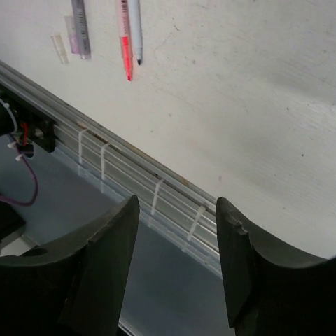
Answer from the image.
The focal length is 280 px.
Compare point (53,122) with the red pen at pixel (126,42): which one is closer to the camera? red pen at pixel (126,42)
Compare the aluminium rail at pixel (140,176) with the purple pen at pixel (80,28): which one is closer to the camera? purple pen
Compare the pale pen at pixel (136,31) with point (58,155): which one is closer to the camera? pale pen at pixel (136,31)
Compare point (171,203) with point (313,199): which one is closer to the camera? point (313,199)
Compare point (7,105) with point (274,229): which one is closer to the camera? point (274,229)
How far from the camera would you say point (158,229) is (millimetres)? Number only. 421
